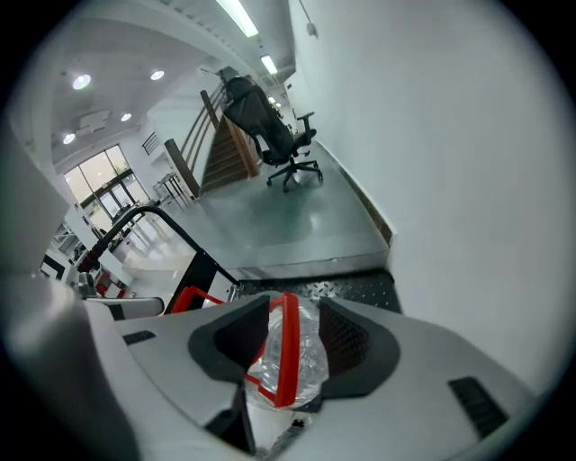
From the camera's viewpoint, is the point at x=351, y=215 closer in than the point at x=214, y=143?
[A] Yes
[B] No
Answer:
A
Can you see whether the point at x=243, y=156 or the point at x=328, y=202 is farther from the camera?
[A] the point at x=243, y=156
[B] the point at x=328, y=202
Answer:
A
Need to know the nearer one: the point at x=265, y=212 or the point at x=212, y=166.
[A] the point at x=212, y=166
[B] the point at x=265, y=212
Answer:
B
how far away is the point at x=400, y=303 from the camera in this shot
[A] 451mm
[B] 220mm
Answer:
A
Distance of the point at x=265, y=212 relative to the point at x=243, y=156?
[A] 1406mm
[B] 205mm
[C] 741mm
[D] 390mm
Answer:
A
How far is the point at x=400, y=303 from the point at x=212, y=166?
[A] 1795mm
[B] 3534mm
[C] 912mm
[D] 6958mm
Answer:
B
